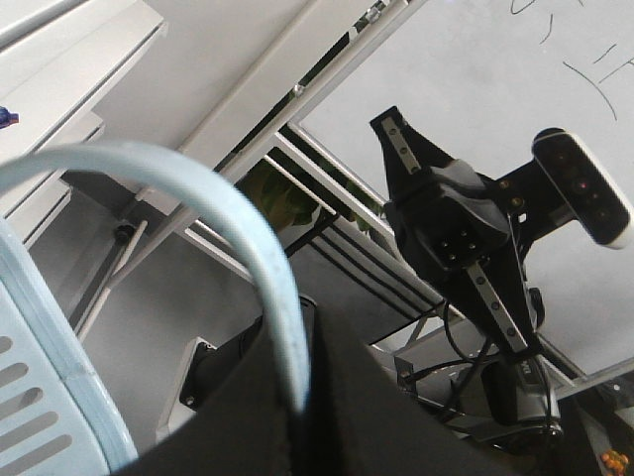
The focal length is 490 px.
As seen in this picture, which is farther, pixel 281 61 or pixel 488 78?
pixel 281 61

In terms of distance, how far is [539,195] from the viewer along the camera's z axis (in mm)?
308

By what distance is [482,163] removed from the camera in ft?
3.335

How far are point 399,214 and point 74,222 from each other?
4.709ft

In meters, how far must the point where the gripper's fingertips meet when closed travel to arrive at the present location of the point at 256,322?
0.415

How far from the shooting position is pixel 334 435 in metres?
0.074

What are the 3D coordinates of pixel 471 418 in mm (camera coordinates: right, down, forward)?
(170, 212, 513)

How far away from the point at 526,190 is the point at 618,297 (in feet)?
3.589

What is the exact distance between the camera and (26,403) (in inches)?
10.43

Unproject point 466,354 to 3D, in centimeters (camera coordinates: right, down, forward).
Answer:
(18.3, 16.1, 56.8)

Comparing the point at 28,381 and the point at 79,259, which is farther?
the point at 79,259

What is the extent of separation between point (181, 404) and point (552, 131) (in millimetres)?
436

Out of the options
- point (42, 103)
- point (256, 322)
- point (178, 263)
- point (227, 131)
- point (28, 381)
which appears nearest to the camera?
point (28, 381)

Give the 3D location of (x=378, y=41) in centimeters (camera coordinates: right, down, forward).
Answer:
(12.8, -31.1, 88.4)

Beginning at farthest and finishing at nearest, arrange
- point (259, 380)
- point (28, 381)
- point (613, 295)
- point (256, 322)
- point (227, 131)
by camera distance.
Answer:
1. point (227, 131)
2. point (613, 295)
3. point (256, 322)
4. point (28, 381)
5. point (259, 380)

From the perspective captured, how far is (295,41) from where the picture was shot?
1.216 m

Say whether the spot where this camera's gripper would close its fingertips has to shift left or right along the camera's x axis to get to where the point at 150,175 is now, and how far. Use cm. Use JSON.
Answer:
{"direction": "left", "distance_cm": 2.7}

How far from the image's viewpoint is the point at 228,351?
53.3 cm

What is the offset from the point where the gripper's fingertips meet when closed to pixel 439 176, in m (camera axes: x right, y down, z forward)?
(0.071, -0.051, 0.146)

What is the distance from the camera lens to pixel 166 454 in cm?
6.1

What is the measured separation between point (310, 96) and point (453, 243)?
2.423 feet

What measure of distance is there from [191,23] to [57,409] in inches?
43.72

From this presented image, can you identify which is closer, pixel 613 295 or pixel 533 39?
pixel 533 39

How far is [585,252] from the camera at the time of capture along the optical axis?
1123 millimetres

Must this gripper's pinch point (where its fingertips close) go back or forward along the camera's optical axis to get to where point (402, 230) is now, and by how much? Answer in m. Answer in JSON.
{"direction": "forward", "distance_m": 0.151}

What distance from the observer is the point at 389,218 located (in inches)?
10.86

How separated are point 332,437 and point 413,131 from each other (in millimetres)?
267
